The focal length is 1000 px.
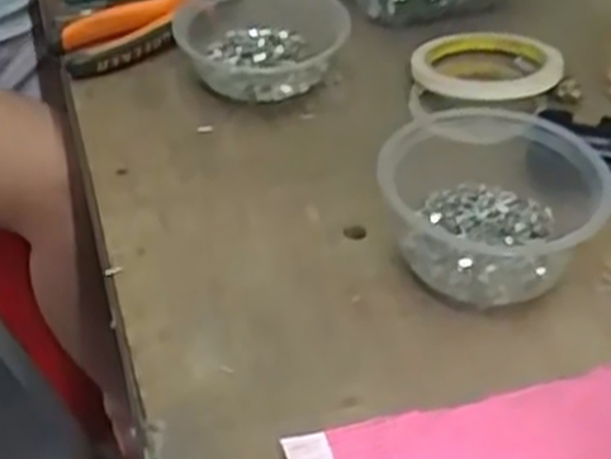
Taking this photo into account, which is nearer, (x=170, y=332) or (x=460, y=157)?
(x=170, y=332)

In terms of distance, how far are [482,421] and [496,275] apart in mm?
90

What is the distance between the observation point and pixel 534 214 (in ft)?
1.819

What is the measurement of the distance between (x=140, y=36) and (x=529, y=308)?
0.324 metres

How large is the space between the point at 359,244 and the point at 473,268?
2.70 inches

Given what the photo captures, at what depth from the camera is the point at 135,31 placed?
2.207 feet

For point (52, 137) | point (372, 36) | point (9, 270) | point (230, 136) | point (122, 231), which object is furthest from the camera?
point (9, 270)

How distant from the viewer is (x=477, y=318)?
0.524 meters

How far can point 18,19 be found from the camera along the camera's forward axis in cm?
97.1

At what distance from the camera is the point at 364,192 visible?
0.576 m

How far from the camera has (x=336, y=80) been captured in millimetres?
677

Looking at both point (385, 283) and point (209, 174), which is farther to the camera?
point (209, 174)

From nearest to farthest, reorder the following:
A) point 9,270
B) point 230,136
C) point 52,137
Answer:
point 230,136
point 52,137
point 9,270

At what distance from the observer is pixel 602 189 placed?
0.508 m

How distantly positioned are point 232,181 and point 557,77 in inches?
9.02

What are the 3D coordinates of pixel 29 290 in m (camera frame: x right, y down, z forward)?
(-0.266, 0.060, 0.949)

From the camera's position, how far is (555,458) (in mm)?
450

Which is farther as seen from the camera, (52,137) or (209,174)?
(52,137)

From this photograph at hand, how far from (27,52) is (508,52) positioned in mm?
508

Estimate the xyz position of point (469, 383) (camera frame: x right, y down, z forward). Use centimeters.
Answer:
(7.7, 7.3, 48.1)

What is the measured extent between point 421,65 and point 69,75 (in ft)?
0.794

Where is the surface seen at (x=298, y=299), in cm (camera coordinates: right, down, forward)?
(-0.4, 3.7, 53.2)

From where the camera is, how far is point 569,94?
0.657m
